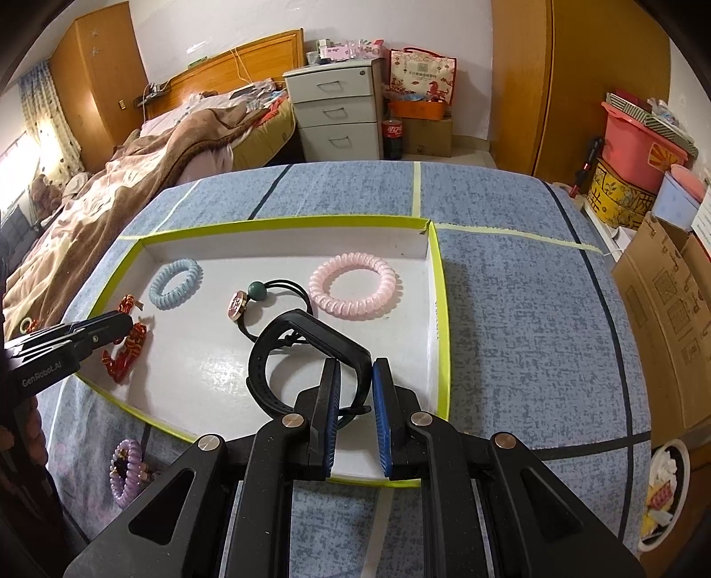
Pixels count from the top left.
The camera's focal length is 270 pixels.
the point at (416,422)–the black wristband @ (307,356) distance: 9.0 centimetres
the round charm @ (240,305) distance to camera: 16.5 centimetres
the black wristband @ (307,356) observed depth: 15.1 centimetres
farther from camera (the point at (237,187) vs the point at (416,422)): the point at (237,187)
the point at (568,166) depth: 63.6 centimetres
lens-to-point at (442,230) distance: 20.4 centimetres
sensor-to-point at (336,383) distance: 9.6 centimetres
the point at (414,71) compared to the point at (381,355), nearer: the point at (381,355)
